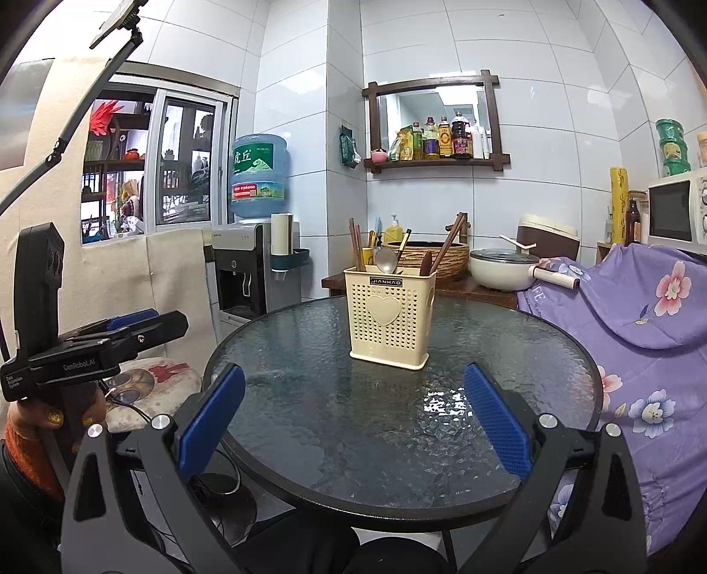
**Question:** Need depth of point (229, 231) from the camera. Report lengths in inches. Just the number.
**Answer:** 42.7

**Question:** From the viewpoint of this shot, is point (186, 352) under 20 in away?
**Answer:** no

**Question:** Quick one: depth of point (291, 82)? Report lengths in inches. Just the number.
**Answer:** 44.0

